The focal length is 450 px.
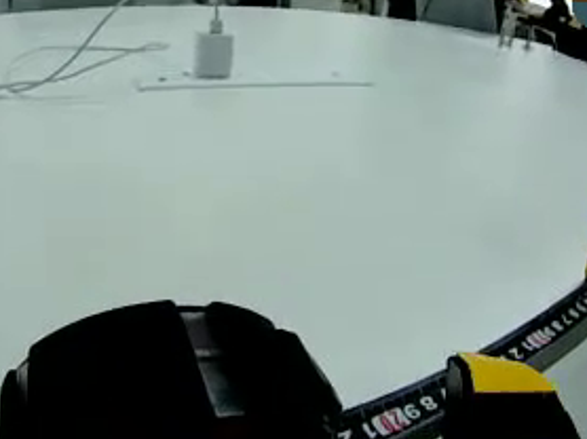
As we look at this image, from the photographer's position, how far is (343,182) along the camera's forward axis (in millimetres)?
334

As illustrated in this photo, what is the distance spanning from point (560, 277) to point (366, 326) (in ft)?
0.520

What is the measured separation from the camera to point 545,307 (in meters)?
0.243

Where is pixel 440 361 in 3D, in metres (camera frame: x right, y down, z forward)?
(0.073, 0.070, 0.202)

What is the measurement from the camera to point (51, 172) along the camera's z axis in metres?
0.281

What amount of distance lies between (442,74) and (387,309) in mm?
583

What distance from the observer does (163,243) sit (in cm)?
24.3

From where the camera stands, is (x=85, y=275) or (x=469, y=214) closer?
(x=85, y=275)

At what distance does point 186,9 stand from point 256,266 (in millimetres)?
894

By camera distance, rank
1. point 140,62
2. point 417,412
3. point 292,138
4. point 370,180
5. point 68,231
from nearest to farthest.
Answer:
point 417,412, point 68,231, point 370,180, point 292,138, point 140,62

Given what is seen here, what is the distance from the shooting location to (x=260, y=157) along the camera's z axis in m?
0.349

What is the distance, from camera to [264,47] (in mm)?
668

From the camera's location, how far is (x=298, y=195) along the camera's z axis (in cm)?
31.0

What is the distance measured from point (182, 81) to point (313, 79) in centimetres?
17.0

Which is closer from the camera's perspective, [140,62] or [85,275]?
[85,275]

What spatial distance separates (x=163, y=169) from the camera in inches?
12.15

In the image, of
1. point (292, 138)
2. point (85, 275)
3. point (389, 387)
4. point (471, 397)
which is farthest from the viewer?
point (292, 138)

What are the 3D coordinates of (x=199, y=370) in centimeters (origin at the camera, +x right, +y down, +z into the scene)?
(-1.7, 2.9, 8.0)

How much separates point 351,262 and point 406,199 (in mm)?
95

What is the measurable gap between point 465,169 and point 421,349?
0.227 m

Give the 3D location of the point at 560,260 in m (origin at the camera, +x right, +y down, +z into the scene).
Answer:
(0.198, 0.036, 0.286)

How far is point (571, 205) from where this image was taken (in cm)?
36.1
